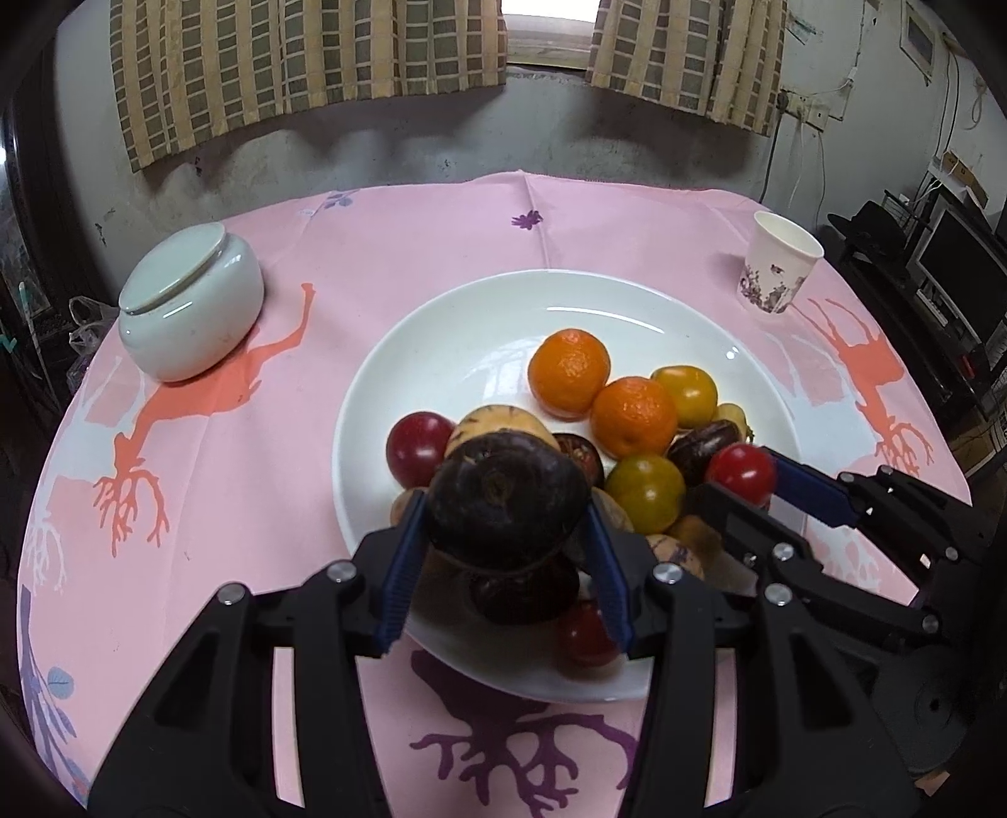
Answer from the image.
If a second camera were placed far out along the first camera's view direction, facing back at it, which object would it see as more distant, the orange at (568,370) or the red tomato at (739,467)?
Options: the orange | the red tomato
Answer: the red tomato
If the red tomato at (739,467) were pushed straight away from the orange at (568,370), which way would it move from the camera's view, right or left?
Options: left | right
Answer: right
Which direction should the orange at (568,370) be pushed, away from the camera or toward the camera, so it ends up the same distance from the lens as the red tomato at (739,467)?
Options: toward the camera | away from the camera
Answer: toward the camera
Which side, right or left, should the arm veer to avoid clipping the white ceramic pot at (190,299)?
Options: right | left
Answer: right
